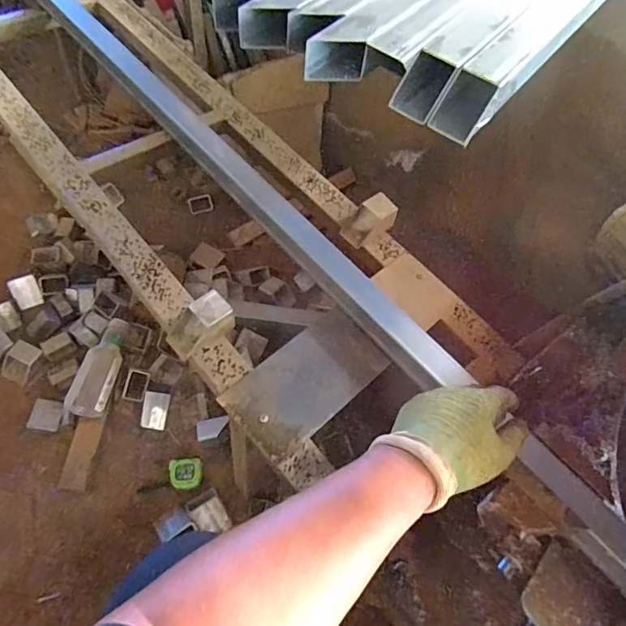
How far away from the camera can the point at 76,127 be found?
138.4cm

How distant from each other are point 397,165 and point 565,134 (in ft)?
1.341

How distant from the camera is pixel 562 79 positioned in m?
0.860

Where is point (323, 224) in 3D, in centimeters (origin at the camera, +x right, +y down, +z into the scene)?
(1.6, -13.9, 76.9)

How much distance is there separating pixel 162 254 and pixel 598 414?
0.896 metres

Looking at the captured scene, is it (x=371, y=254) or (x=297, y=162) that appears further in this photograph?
(x=297, y=162)

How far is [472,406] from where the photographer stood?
1.477 ft

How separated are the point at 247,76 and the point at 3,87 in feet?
1.668

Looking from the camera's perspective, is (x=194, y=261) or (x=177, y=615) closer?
(x=177, y=615)

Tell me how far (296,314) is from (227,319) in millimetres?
564

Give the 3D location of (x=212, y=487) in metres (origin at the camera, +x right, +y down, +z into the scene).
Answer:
(-0.184, 0.321, 0.901)

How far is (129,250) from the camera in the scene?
0.675 meters

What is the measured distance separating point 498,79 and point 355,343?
329 mm

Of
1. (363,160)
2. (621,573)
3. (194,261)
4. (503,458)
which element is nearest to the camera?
(503,458)

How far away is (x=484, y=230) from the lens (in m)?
1.118

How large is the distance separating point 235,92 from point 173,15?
344 mm

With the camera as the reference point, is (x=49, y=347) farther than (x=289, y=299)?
No

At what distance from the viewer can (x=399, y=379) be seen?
0.599m

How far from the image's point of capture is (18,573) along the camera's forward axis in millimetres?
834

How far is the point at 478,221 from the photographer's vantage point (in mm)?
1128

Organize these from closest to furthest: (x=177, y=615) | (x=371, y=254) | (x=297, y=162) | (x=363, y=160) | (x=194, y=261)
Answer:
(x=177, y=615) < (x=371, y=254) < (x=297, y=162) < (x=194, y=261) < (x=363, y=160)

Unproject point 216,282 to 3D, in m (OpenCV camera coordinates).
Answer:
(-0.223, -0.070, 1.131)

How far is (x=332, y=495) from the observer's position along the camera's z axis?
1.319 feet
